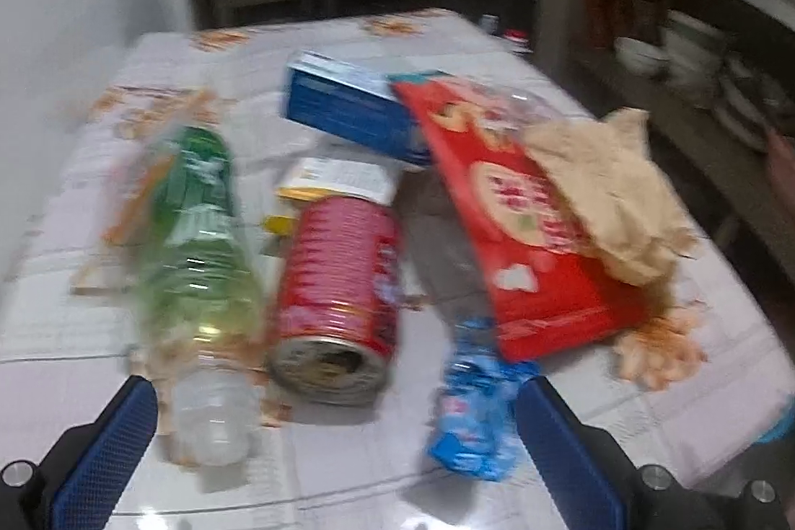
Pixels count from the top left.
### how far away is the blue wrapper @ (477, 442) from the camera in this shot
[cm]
Seen from the camera, the blue wrapper @ (477, 442) lies at a depth of 15.7 centimetres.

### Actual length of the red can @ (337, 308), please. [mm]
The estimate for the length of the red can @ (337, 308) is 101 millimetres.

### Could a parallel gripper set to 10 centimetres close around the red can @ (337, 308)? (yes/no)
yes

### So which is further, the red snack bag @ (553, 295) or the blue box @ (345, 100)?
Seen from the camera, of the red snack bag @ (553, 295) and the blue box @ (345, 100) the further one is the blue box.

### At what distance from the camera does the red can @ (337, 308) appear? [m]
The red can @ (337, 308) sits 0.180 metres from the camera.

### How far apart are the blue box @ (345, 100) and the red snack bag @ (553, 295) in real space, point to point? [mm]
The Euclidean distance from the blue box @ (345, 100) to the red snack bag @ (553, 295) measures 178 millimetres.

